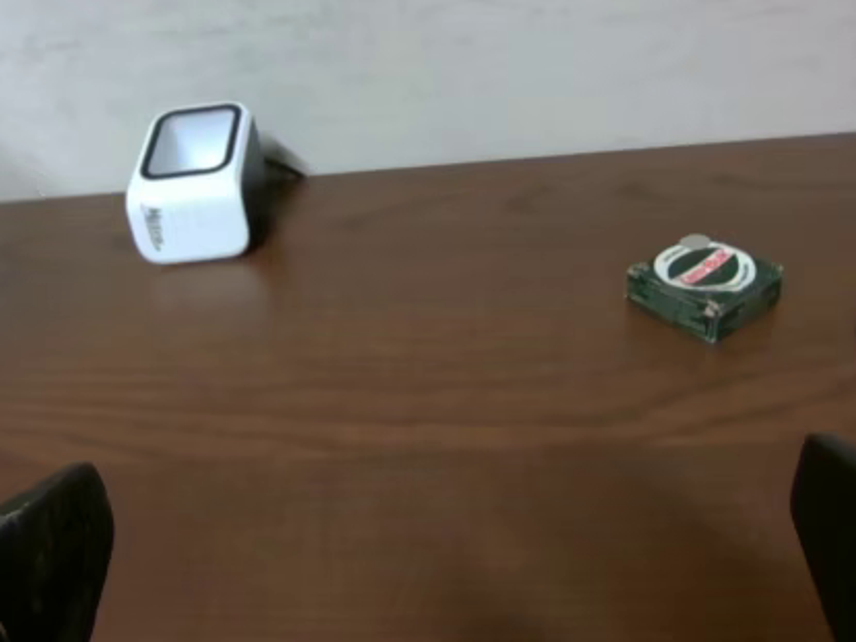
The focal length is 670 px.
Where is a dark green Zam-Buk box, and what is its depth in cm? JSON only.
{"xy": [704, 287], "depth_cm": 37.4}
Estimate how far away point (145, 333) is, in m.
0.443
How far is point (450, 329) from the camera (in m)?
0.409
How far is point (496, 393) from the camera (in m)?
0.355
